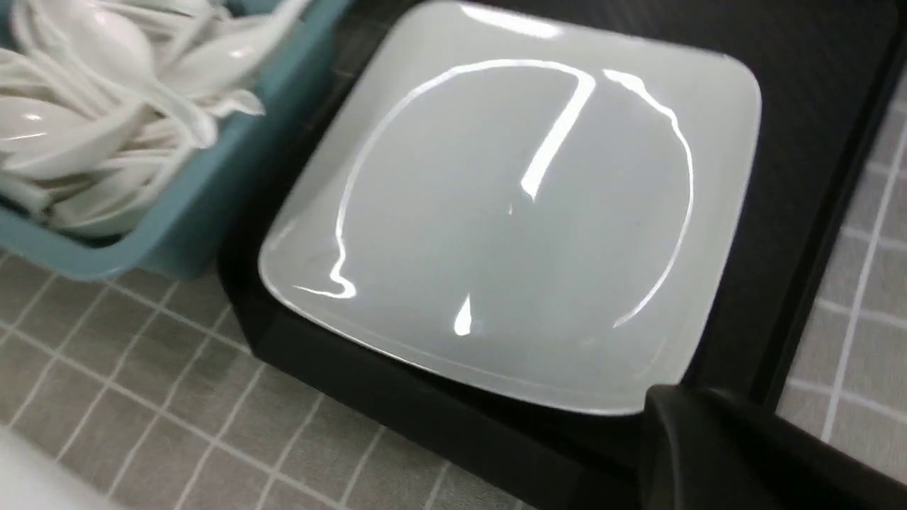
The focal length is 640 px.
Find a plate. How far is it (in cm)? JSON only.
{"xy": [505, 225], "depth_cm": 37.6}
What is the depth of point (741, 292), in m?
0.34
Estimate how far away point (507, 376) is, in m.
0.33
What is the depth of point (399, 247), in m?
0.38
